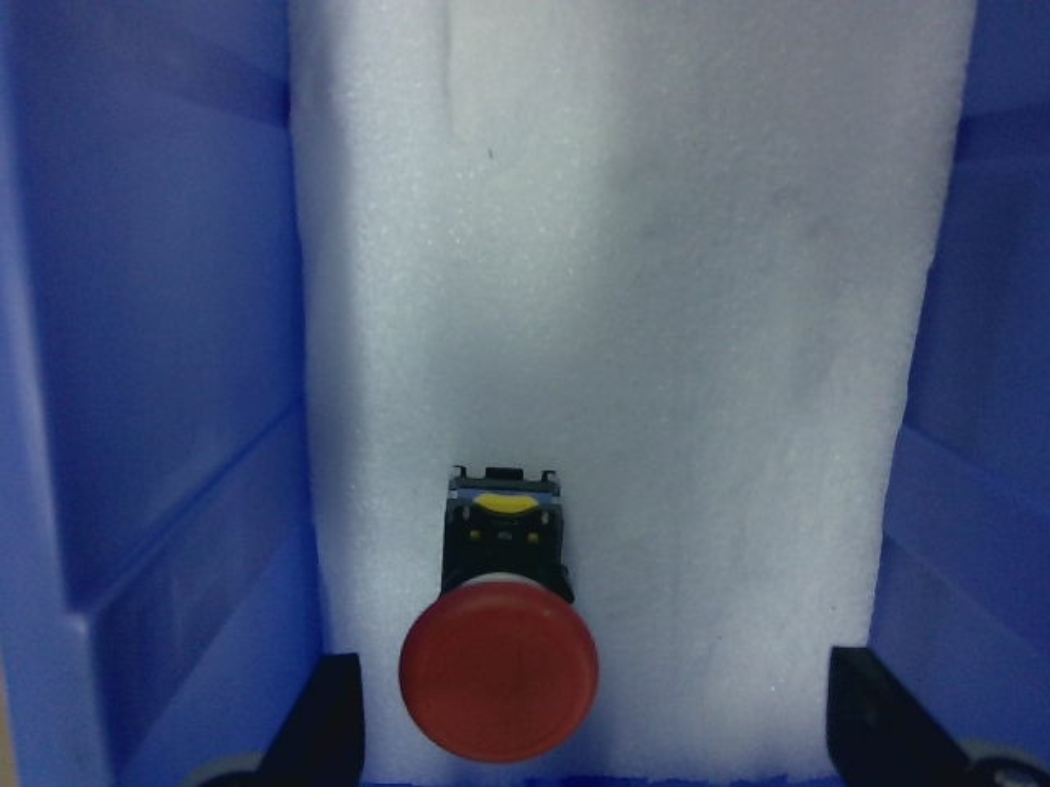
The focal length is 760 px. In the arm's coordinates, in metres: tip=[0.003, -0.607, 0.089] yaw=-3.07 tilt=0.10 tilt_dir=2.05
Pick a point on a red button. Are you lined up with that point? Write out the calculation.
Red button: pixel (497, 673)
Where the gripper would land: (588, 669)
Offset right in the picture: about -0.019 m
Offset up in the picture: about 0.009 m
Picture right, in the arm's axes = (cos(yaw), sin(yaw)) = (cos(-3.07), sin(-3.07)) = (-0.997, -0.072)
Picture up, in the arm's axes = (-sin(yaw), cos(yaw)) = (0.072, -0.997)
Move = offset right * picture right + offset up * picture up = -0.019 * (-0.997, -0.072) + 0.009 * (0.072, -0.997) = (0.020, -0.008) m
Goal = tip + move = (0.003, -0.607) + (0.020, -0.008) = (0.023, -0.615) m
Length of the move = sqrt(0.020^2 + (-0.008)^2) = 0.022 m
Lined up (within 0.02 m)? 0.022 >= 0.02, so no
